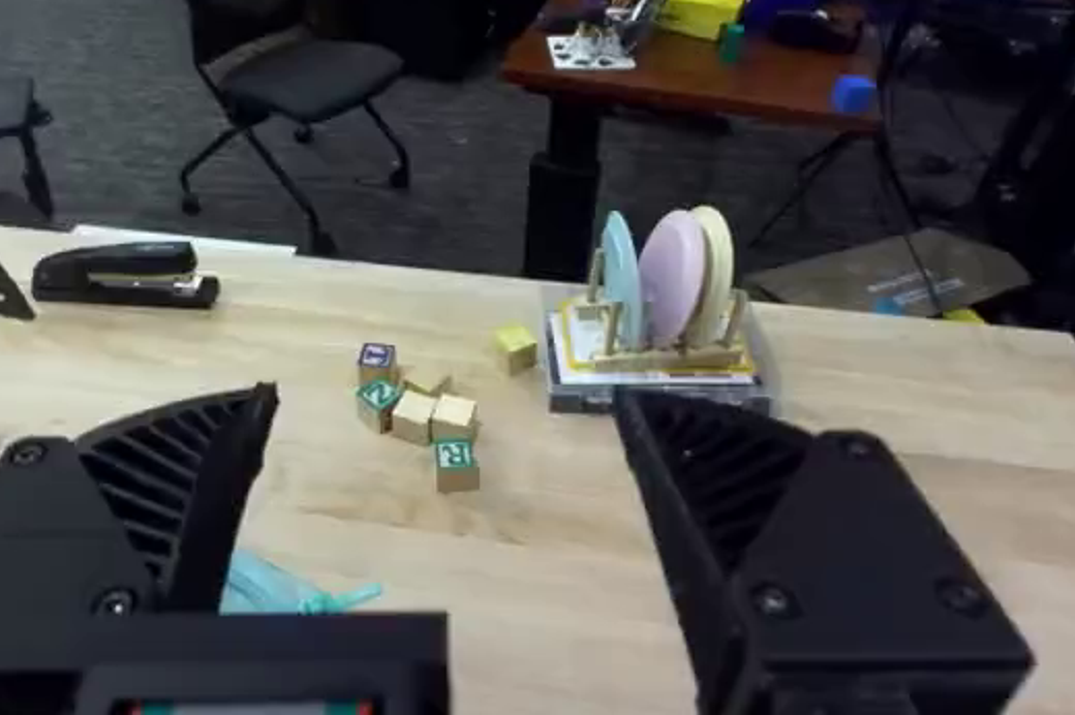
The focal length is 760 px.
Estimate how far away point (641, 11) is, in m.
1.463
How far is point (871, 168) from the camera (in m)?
2.634
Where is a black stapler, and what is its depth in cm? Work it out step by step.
Location: (137, 273)
Endpoints: (34, 274), (195, 274)
Size in pixels = 195 − 34 = 161 px
Actual size ≈ 15.8 cm
Distance from the camera = focal length × actual size ÷ size in pixels = 760 × 15.8 ÷ 161 = 74.6 cm
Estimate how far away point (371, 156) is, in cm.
275.3
